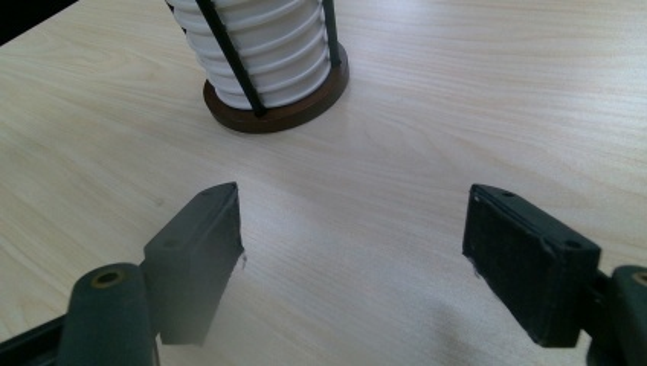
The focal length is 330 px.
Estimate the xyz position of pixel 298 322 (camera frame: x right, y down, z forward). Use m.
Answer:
(-0.010, 0.060, 0.141)

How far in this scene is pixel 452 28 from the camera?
248mm

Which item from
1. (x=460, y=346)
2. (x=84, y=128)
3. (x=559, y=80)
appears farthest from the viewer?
(x=84, y=128)

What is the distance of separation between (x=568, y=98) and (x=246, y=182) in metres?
0.19

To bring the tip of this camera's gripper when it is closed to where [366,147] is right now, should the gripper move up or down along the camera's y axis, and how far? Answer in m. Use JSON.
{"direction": "up", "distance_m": 0.027}

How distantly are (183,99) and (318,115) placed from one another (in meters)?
0.12

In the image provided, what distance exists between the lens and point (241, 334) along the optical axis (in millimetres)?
142

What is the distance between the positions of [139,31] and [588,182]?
1.347ft

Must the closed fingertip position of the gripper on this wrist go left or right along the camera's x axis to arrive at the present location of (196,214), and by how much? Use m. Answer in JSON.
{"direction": "left", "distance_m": 0.040}

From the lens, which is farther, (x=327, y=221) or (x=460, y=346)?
(x=327, y=221)

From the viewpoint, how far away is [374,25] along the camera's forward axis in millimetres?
271

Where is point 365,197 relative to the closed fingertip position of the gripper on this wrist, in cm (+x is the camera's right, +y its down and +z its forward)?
(1.3, 0.1, 6.0)

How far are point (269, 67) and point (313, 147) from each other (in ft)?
0.17

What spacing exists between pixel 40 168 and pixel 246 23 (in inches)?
7.70

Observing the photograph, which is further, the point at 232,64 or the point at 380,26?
the point at 380,26

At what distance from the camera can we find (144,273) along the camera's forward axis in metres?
0.07

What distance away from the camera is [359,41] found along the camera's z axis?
260 millimetres

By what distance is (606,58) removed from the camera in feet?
0.66

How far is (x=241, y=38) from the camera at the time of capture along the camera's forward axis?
0.575 feet

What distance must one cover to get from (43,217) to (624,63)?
36.8 centimetres

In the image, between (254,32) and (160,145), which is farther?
(160,145)

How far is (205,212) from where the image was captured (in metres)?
0.08

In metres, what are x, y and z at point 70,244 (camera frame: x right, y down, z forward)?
(-0.146, 0.036, 0.191)

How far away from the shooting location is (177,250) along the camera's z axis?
66 millimetres

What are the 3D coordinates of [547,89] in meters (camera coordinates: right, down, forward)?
(0.132, -0.055, 0.194)

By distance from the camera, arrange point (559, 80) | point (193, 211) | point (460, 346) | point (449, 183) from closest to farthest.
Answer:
point (193, 211) < point (460, 346) < point (449, 183) < point (559, 80)

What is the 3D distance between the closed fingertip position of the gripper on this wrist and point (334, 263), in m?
0.05
